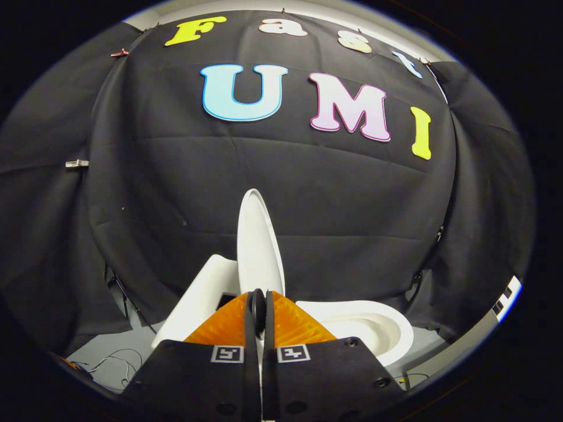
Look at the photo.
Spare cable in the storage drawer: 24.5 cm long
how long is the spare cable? 24.5 cm
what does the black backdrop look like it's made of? It looks like fabric.
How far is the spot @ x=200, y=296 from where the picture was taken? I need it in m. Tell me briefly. 0.320 m.
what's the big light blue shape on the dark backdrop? It's a cutout of the letter U.
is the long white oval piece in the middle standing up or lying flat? It's standing upright.
